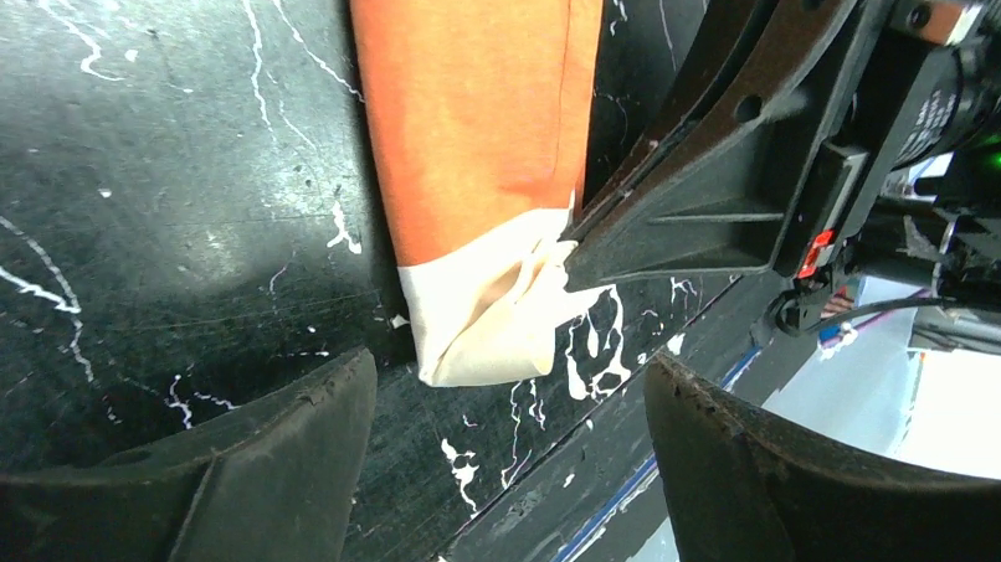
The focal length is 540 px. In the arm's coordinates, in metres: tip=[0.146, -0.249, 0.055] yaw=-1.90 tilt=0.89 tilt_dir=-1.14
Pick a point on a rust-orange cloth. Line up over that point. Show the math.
Rust-orange cloth: pixel (477, 62)
Where the gripper would land: (454, 334)
Gap right in the image ≈ 0.014 m
Gap up in the image ≈ 0.080 m
Image right, in the arm's axes = (cos(yaw), sin(yaw)) = (cos(-1.90), sin(-1.90)) = (-0.323, -0.946)
Image up, in the arm's axes = (-sin(yaw), cos(yaw)) = (0.946, -0.323)
Move = gap right × image right + gap up × image up = 0.014 × (-0.323, -0.946) + 0.080 × (0.946, -0.323) = (0.071, -0.039) m
Goal = tip + move = (0.146, -0.249) + (0.071, -0.039) = (0.217, -0.288) m
Length of the move = √(0.071² + (-0.039)²) = 0.081 m
Lined up to begin with (within 0.02 m)? 0.081 ≥ 0.02, so no
